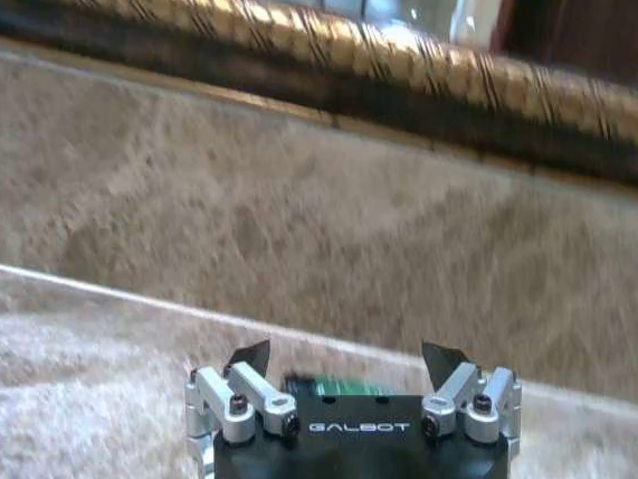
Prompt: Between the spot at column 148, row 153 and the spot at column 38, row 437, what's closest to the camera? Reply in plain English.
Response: Of the spot at column 148, row 153 and the spot at column 38, row 437, nearest the camera position is the spot at column 38, row 437.

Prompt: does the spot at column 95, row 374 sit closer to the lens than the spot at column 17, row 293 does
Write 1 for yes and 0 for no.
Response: 1

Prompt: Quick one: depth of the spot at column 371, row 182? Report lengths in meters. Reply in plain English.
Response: The camera sees the spot at column 371, row 182 at a depth of 0.27 m.

